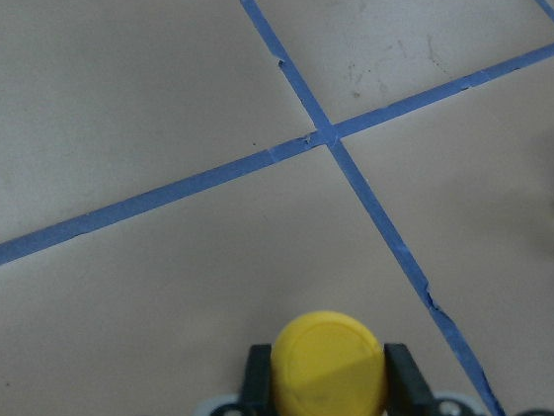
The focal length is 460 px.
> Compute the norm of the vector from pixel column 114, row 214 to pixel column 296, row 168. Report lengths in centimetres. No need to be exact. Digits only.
10
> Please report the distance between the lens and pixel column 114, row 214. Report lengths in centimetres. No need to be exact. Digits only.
24
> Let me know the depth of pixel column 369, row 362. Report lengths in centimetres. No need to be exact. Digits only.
14
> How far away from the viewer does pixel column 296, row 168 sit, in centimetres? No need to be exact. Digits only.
27
